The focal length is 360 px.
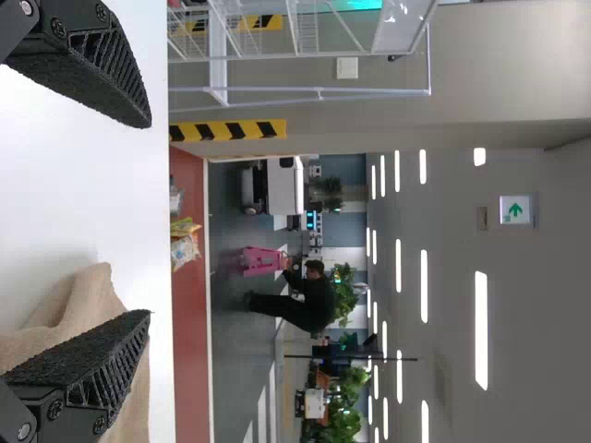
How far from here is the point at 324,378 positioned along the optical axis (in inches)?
461.83

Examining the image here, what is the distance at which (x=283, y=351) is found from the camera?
668.2 cm

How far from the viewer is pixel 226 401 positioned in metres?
3.562

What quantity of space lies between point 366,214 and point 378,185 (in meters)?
0.875

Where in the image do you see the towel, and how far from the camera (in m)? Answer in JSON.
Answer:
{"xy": [78, 299], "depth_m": 0.292}

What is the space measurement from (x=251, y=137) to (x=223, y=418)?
278.6 centimetres

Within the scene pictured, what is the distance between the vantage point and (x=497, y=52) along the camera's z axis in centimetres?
197.3

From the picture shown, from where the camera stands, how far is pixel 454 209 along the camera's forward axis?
4.768 metres

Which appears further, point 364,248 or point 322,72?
point 364,248

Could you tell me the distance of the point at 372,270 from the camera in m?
10.441

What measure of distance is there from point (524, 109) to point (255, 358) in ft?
13.915

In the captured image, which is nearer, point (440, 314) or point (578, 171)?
point (578, 171)

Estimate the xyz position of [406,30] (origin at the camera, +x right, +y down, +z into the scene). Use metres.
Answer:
(0.457, -0.766, 1.471)

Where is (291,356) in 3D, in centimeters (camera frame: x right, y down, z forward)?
(-6.7, 264.4, 688.8)

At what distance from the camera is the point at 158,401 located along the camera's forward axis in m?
0.519

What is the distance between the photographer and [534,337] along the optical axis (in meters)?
2.945

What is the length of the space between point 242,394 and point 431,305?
3439 mm

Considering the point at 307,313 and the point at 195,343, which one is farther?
the point at 307,313
